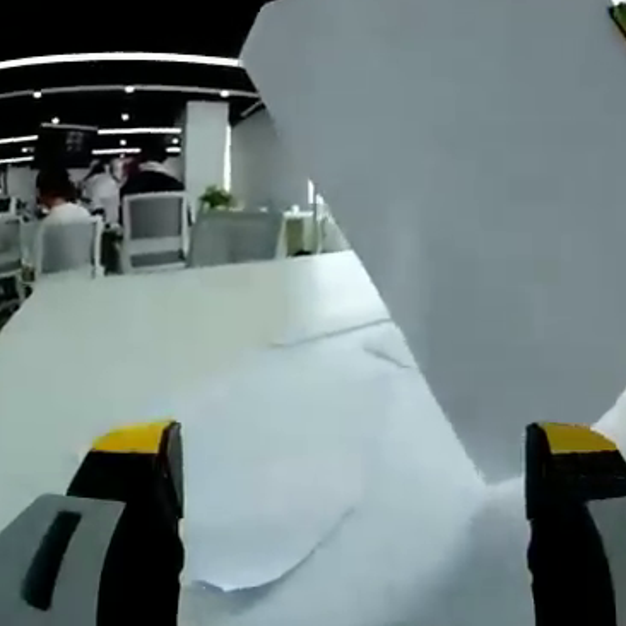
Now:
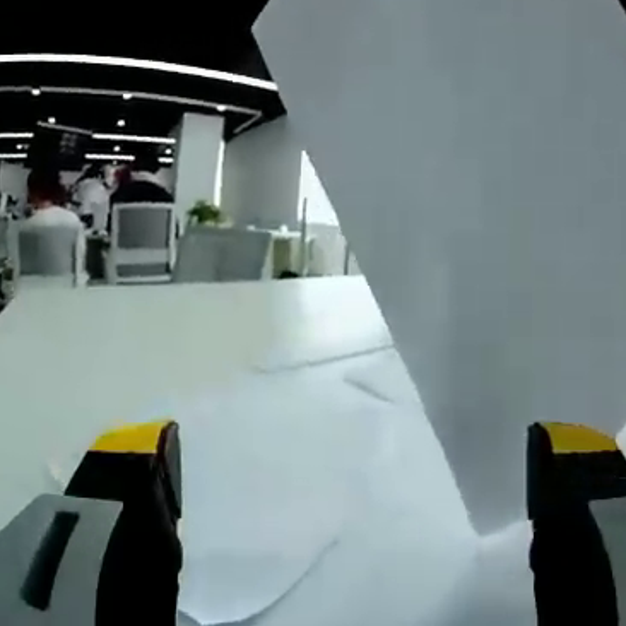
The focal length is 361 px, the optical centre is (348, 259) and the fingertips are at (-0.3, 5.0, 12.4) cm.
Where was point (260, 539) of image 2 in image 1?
[276, 509]
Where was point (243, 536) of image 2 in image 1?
[259, 507]
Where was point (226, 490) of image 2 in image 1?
[242, 463]
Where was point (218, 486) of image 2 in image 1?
[233, 461]
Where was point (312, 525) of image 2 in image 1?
[326, 492]
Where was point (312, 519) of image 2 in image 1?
[327, 485]
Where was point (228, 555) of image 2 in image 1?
[243, 526]
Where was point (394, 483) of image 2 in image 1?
[409, 445]
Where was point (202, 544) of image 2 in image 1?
[218, 518]
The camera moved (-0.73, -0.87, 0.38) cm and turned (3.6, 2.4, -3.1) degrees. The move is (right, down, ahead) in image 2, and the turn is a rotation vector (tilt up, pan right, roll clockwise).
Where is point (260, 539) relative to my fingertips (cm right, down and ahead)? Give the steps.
In image 1: (276, 509)
Lens distortion: too large to triangulate
Estimated depth ≈ 17.8 cm
Right of the camera ≈ -5.7 cm
Down from the camera ≈ 18.3 cm
From the fingertips = (right, down, depth) − fingertips = (-5.7, 18.3, 17.8) − (-0.3, 5.0, 12.4) = (-5.4, 13.3, 5.4) cm
Between the fingers? no
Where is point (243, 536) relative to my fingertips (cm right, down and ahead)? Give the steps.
In image 1: (259, 507)
Lens distortion: too large to triangulate
Estimated depth ≈ 17.9 cm
Right of the camera ≈ -6.9 cm
Down from the camera ≈ 18.3 cm
From the fingertips = (right, down, depth) − fingertips = (-6.9, 18.3, 17.9) − (-0.3, 5.0, 12.4) = (-6.6, 13.3, 5.5) cm
Between the fingers? no
